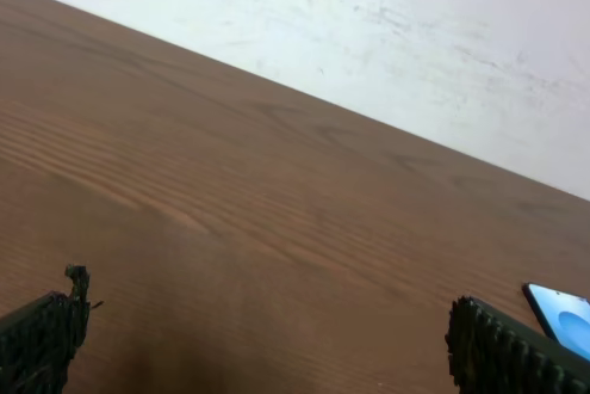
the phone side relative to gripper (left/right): Right
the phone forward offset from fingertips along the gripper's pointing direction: 19.4 cm
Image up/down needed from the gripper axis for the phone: Down
